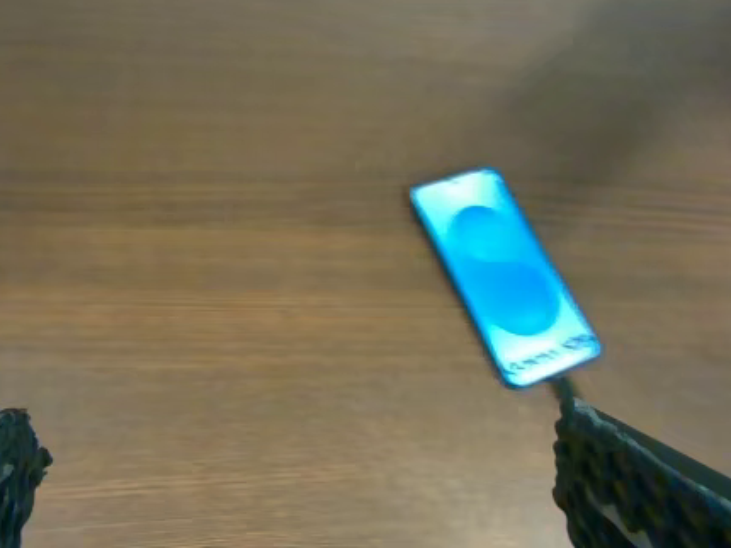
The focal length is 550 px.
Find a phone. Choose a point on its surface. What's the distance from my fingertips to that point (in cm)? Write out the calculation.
Where the fingertips would meet: pixel (296, 438), depth ≈ 9.5 cm
Phone: pixel (529, 319), depth ≈ 37.6 cm
Ahead = object depth - fingertip depth = 37.6 - 9.5 = 28.1 cm
Right of the fingertips ≈ 15.6 cm
Down from the fingertips ≈ 1.8 cm
Straight-line distance = sqrt(ahead^2 + right^2 + down^2) = sqrt(28.1^2 + 15.6^2 + 1.8^2) = 32.2 cm
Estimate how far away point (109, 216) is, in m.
0.380
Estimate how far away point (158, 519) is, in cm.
30.2
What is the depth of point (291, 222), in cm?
39.6
